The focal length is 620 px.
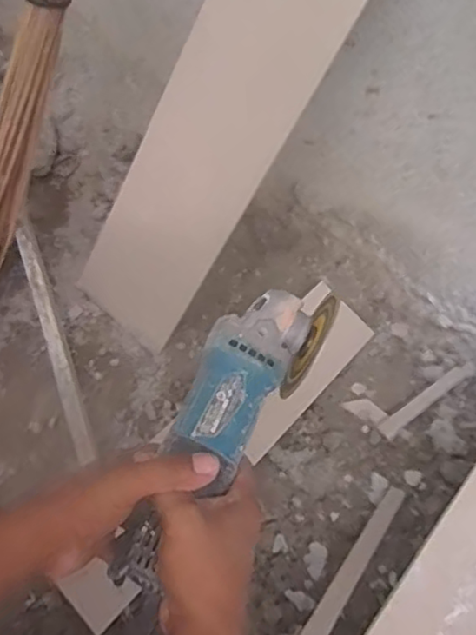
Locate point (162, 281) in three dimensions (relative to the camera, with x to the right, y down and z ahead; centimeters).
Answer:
(-8.9, -4.4, 72.6)

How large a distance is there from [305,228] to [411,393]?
0.813 feet

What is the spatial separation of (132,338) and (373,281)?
316mm

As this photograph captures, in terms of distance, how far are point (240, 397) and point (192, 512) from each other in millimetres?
91

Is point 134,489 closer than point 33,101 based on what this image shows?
Yes

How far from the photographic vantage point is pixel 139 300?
747mm

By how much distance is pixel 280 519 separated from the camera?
0.71 metres

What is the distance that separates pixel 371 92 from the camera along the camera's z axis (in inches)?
25.89

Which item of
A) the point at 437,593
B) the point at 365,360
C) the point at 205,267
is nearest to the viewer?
the point at 437,593

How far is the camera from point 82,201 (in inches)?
34.07

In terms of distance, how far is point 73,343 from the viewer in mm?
771

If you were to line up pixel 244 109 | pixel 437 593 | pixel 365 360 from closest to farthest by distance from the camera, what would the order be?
1. pixel 437 593
2. pixel 244 109
3. pixel 365 360

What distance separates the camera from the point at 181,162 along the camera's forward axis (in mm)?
662

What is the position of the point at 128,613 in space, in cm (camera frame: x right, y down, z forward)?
(-11.1, 29.1, 65.0)

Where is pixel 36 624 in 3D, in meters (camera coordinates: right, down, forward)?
(-0.200, 0.300, 0.643)

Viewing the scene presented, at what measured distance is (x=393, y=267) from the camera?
31.60 inches

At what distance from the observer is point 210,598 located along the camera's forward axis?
403 mm

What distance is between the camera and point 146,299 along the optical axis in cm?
74.4

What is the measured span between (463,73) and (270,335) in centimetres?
31.7

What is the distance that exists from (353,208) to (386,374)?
0.693 feet

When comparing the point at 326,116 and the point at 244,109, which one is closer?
the point at 244,109

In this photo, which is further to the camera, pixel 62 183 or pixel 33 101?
pixel 62 183

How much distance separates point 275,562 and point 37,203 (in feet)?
1.88
